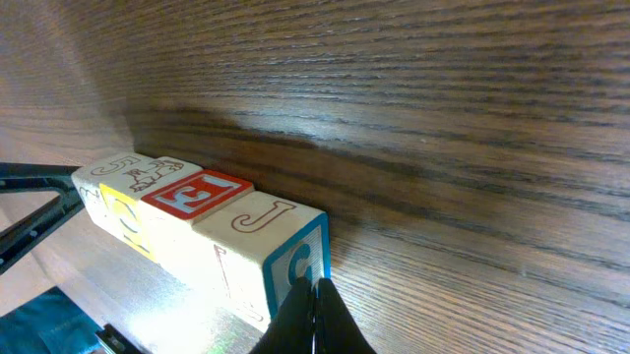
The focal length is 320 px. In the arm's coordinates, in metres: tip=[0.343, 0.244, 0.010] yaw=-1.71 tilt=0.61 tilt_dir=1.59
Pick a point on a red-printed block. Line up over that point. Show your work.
Red-printed block: pixel (195, 196)
Where the gripper would land: (343, 256)
Error right in the picture ≈ -0.048 m
Error up in the picture ≈ 0.017 m
Picture right, in the arm's axes = (cos(yaw), sin(yaw)) = (cos(-1.71), sin(-1.71)) = (-0.139, -0.990)
Picture up, in the arm's axes = (-sin(yaw), cos(yaw)) = (0.990, -0.139)
Move = error right * picture right + error up * picture up = -0.048 * (-0.139, -0.990) + 0.017 * (0.990, -0.139) = (0.024, 0.045) m
New position = tip + move = (0.343, 0.244) + (0.024, 0.045) = (0.367, 0.289) m
Distance to move = sqrt(0.024^2 + 0.045^2) = 0.051 m
Lined up already (within 0.02 m)? 0.051 >= 0.02, so no
